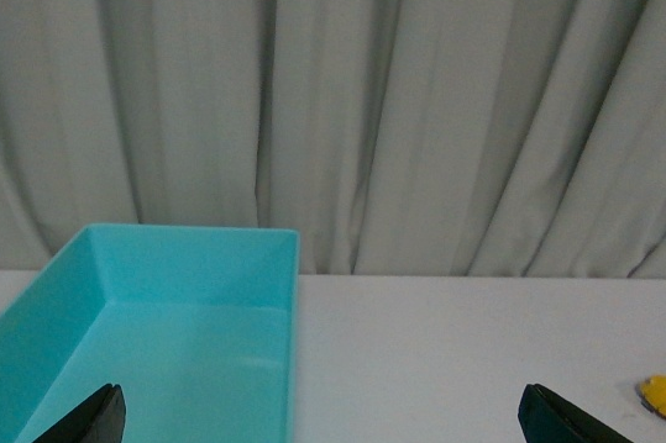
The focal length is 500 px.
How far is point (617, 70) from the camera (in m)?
0.52
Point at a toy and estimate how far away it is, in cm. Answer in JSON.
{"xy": [653, 394], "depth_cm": 45.0}
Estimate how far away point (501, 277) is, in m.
0.67
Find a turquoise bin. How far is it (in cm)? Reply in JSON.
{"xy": [199, 389], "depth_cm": 46.5}
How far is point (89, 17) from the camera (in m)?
0.49
